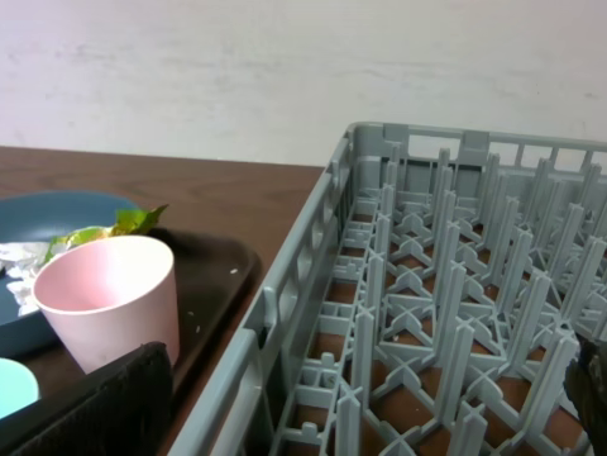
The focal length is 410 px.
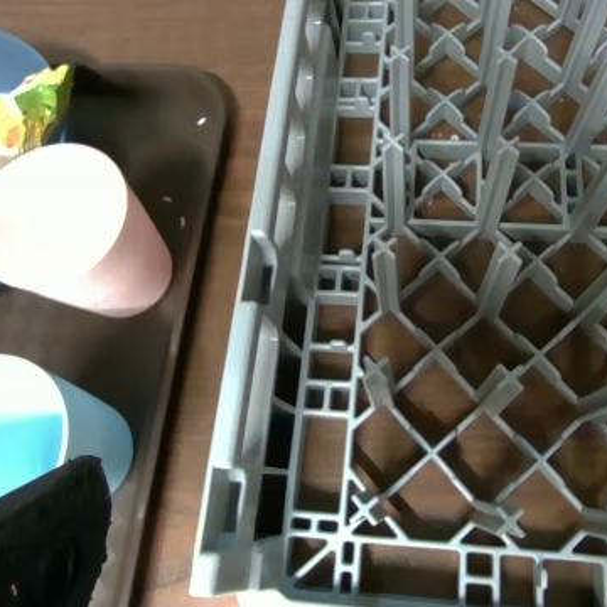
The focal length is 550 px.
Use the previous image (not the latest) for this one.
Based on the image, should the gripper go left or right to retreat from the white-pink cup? right
